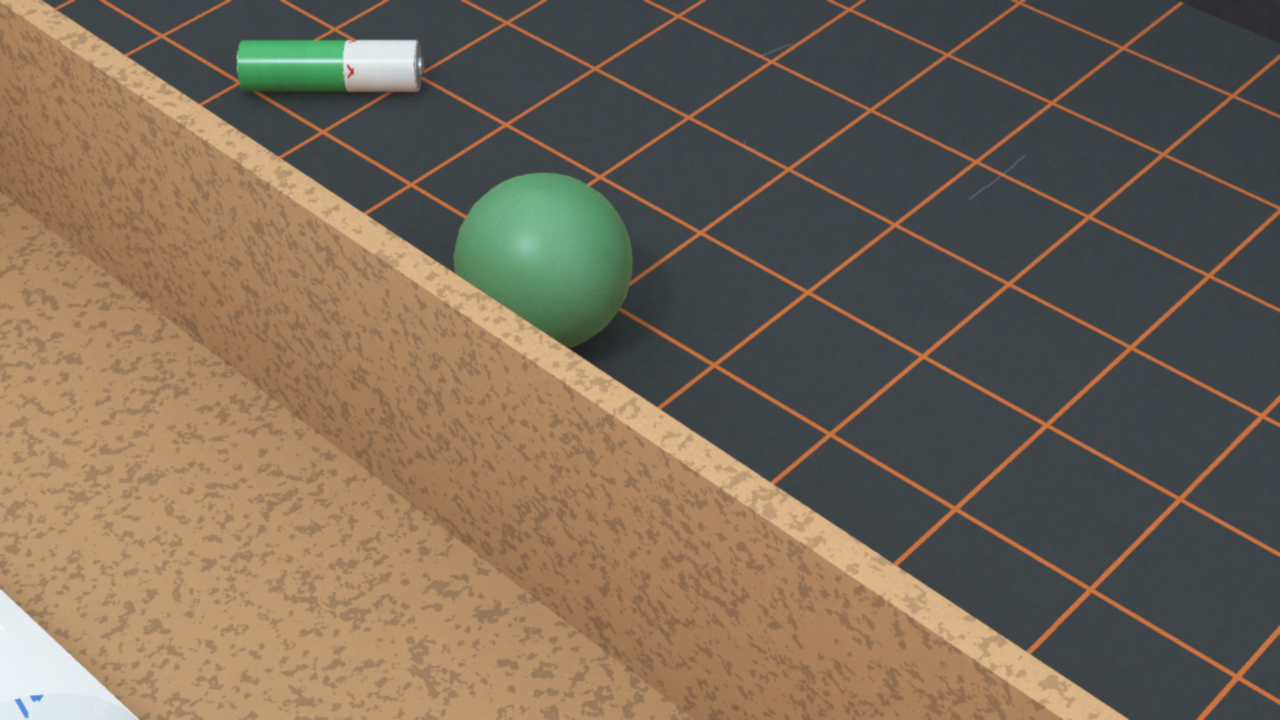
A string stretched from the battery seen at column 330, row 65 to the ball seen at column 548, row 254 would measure 5 inches.
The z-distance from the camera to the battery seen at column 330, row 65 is 23 inches.
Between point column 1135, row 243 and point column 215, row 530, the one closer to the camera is point column 215, row 530.
